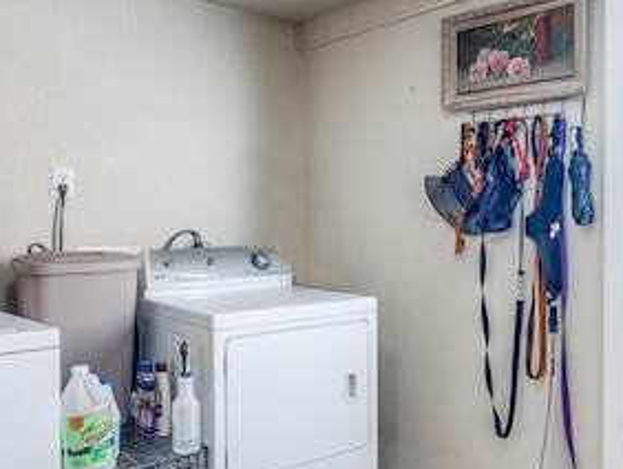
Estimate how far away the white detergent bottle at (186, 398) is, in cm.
207.6
